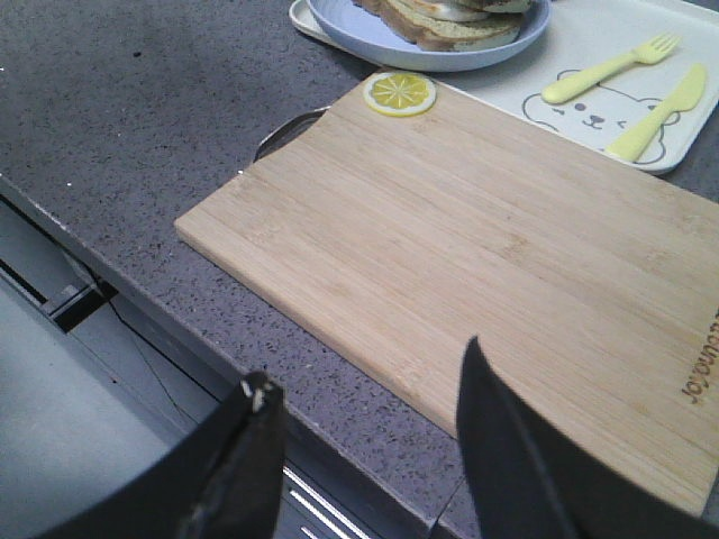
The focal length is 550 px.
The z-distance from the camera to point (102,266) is 37.4 cm.
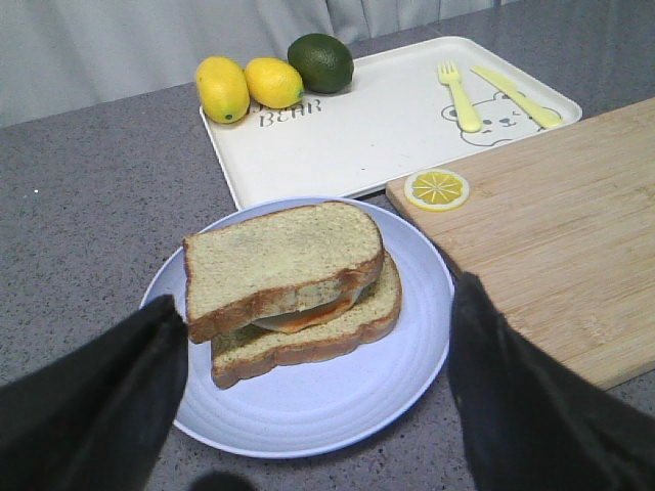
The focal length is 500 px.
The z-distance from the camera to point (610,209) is 41.2 cm.
